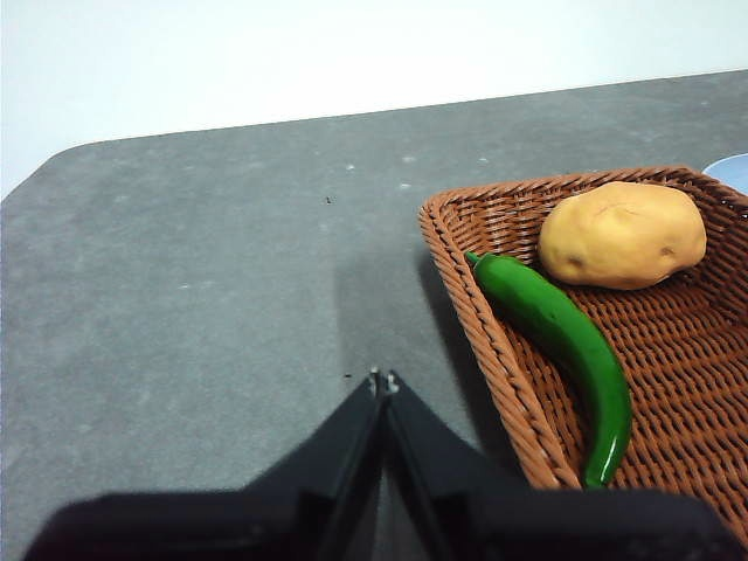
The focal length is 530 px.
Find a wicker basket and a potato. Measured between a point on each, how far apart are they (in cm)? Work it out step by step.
Wicker basket: pixel (676, 333), depth: about 29.8 cm
Potato: pixel (622, 234), depth: about 29.9 cm
Offset across the image: about 6.3 cm
Depth offset = 29.9 - 29.8 = 0.1 cm
Total distance = sqrt(offset across the image^2 + depth offset^2) = sqrt(6.3^2 + 0.1^2) = 6.3 cm
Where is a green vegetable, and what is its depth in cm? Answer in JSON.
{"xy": [531, 303], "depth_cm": 28.4}
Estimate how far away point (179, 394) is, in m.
0.30
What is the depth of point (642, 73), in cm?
78.7
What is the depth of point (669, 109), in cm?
66.6
